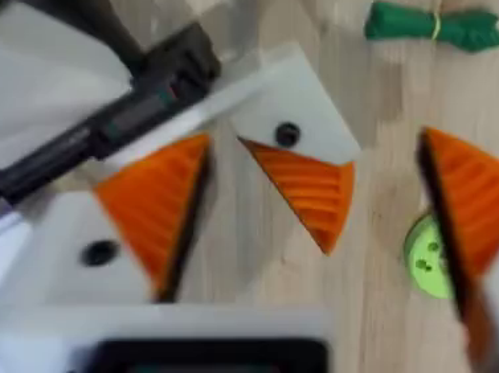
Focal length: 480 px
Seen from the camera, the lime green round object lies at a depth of 17 inches.
